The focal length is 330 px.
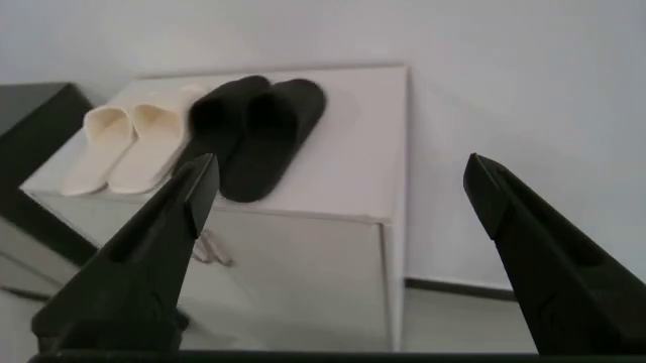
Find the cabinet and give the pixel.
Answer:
[343, 151]

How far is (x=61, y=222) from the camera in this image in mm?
560

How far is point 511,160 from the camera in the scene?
0.532 metres

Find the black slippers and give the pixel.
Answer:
(256, 127)

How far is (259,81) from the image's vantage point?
0.448 m

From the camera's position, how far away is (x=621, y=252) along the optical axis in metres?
0.658

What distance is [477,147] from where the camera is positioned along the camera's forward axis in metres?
0.526
